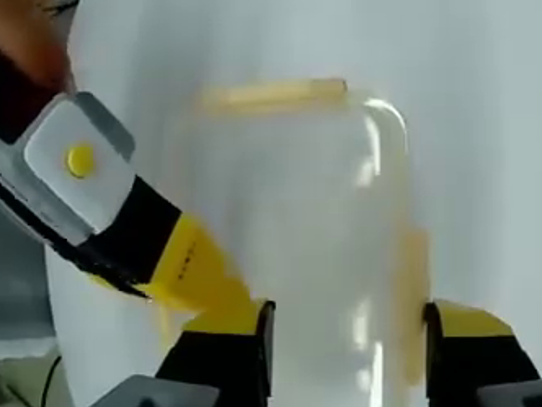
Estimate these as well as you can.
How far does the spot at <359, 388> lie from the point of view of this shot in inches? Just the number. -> 7.6
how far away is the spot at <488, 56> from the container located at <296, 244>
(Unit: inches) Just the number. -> 6.5
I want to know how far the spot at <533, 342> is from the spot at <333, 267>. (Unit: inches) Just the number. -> 5.4
